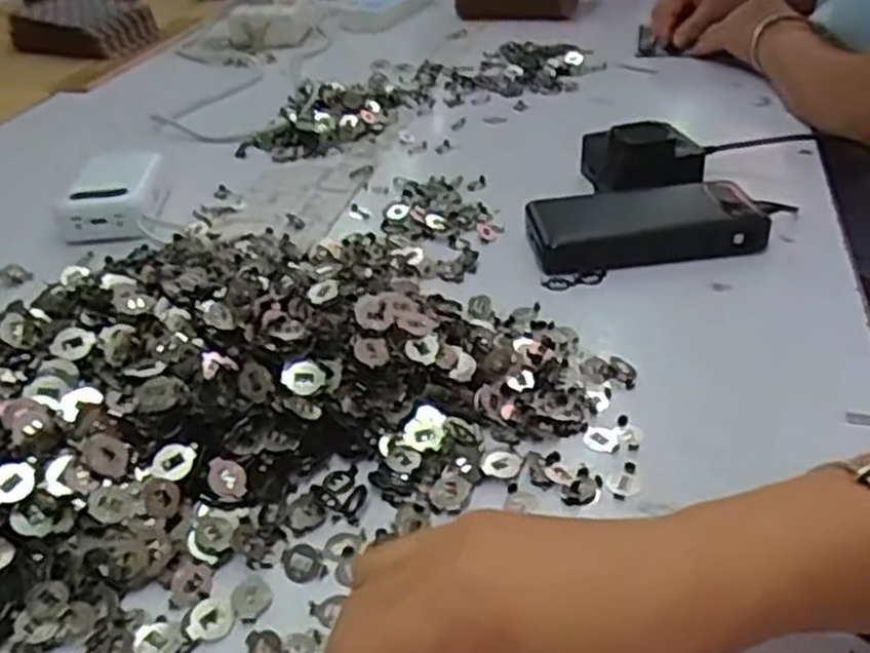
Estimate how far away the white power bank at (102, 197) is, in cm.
65.6
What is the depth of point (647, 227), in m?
0.56
